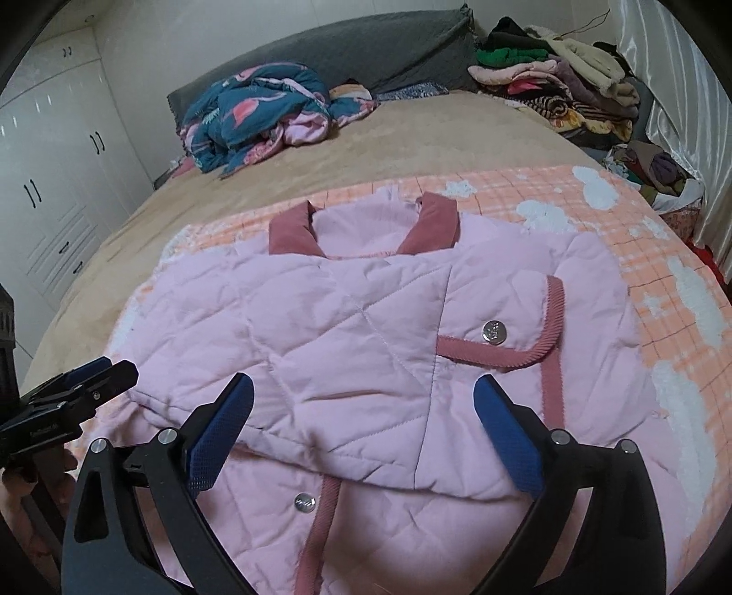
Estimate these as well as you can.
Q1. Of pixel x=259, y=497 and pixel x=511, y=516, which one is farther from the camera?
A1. Pixel x=259, y=497

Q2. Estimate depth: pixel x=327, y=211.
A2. 35.9 centimeters

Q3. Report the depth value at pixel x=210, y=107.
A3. 100.5 centimeters

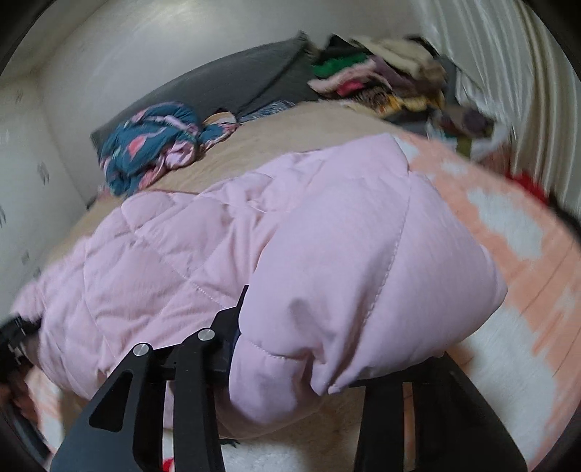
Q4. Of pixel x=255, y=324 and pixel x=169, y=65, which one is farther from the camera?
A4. Pixel x=169, y=65

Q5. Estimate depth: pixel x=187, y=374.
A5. 5.5 centimeters

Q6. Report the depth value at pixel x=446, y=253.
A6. 5.2 centimeters

